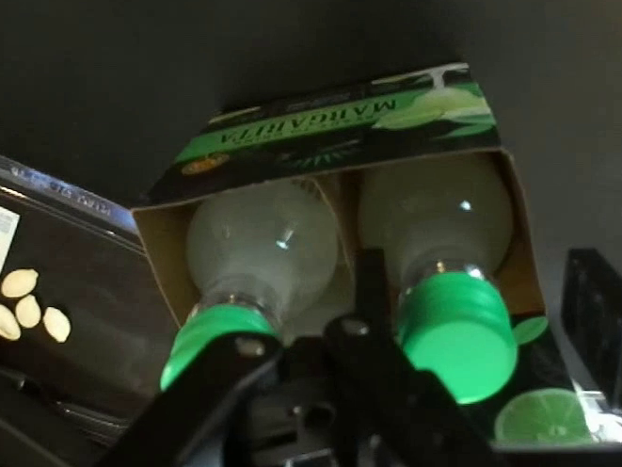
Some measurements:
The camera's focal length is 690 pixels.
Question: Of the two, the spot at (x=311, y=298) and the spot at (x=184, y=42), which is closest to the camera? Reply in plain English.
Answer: The spot at (x=311, y=298) is closer.

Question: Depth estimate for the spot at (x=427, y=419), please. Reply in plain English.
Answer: Around 9.3 cm.

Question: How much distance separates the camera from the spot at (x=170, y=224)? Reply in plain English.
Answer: About 20.6 cm.

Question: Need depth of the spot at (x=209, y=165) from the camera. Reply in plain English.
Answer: Roughly 22.0 cm.

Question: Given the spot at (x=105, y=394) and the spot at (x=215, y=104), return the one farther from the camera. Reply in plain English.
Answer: That would be the spot at (x=105, y=394).

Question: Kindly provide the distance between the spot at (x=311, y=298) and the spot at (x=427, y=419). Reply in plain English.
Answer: ~10.9 cm

